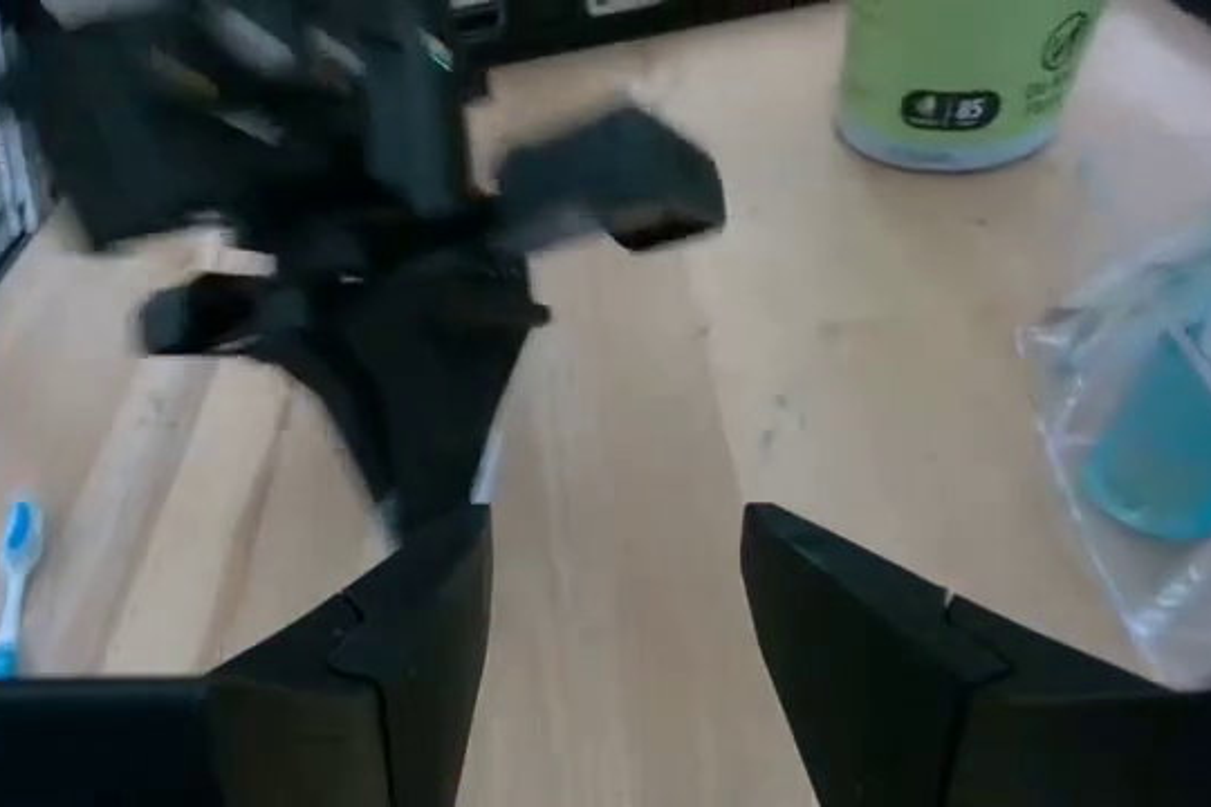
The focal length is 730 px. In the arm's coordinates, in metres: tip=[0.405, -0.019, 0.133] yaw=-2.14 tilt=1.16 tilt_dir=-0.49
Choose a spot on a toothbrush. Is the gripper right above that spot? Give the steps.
Toothbrush: at (21, 545)
Spot straight below the gripper: (673, 801)
Error right in the picture ≈ -0.251 m
Error up in the picture ≈ 0.103 m
Picture right, in the arm's axes = (cos(yaw), sin(yaw)) = (cos(-2.14), sin(-2.14)) = (-0.539, -0.842)
Picture up, in the arm's axes = (-sin(yaw), cos(yaw)) = (0.842, -0.539)
Move = error right · picture right + error up · picture up = -0.251 · (-0.539, -0.842) + 0.103 · (0.842, -0.539) = (0.222, 0.156) m
New position = tip + move = (0.405, -0.019) + (0.222, 0.156) = (0.627, 0.137) m
Length of the move = √(0.222² + 0.156²) = 0.271 m
Lined up (within 0.02 m)? 0.271 ≥ 0.02, so no
